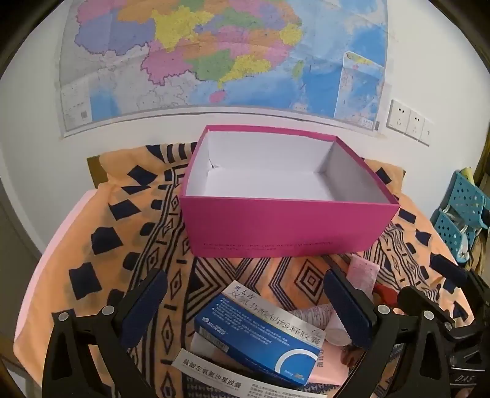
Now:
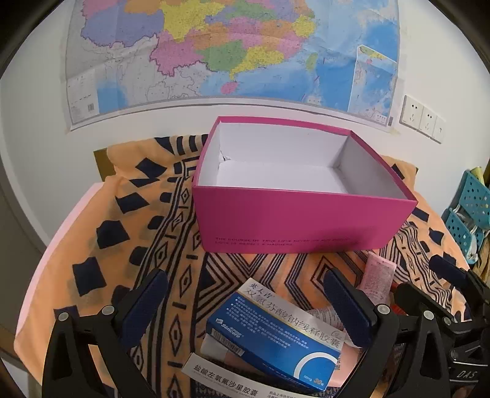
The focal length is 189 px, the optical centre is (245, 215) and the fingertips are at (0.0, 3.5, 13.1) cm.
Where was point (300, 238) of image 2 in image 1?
[285, 243]
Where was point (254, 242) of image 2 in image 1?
[240, 247]
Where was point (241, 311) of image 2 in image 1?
[226, 311]
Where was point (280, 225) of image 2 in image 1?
[263, 231]
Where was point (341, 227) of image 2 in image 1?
[323, 231]
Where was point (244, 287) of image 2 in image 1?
[229, 289]
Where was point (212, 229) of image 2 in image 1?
[201, 235]
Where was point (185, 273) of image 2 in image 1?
[176, 277]
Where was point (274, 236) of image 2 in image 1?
[260, 241]
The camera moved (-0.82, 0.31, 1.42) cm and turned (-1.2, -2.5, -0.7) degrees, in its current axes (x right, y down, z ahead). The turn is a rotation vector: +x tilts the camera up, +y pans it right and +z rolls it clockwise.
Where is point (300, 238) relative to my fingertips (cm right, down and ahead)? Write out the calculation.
In image 1: (285, 243)
Lens distortion: small
Without the rotation = (285, 243) rotated by (1.2, 2.5, 0.7) degrees = (293, 240)
Shift in x = 293 - 300 = -7 px, too small to triangulate
Estimated depth: about 22.2 cm
Right of the camera: about 6.7 cm
Down from the camera: about 2.8 cm
From the fingertips = (right, down, depth) - fingertips = (6.7, 2.8, 22.2) - (0.0, 3.5, 13.1) = (6.7, -0.7, 9.1) cm
Between the fingers? no
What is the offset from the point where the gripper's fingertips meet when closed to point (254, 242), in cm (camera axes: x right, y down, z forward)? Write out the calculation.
In image 1: (240, 247)
Lens distortion: small
Without the rotation = (240, 247) rotated by (1.2, 2.5, 0.7) degrees = (248, 243)
Shift in x = 248 - 254 = -6 px, too small to triangulate
Estimated depth: about 22.5 cm
Right of the camera = (x - centre x) * depth / focal length = (254 - 245) * 22.5 / 189 = 1.1 cm
Down from the camera = (y - centre y) * depth / focal length = (242 - 215) * 22.5 / 189 = 3.2 cm
From the fingertips = (right, down, depth) - fingertips = (1.1, 3.2, 22.5) - (0.0, 3.5, 13.1) = (1.1, -0.3, 9.4) cm
Between the fingers? no
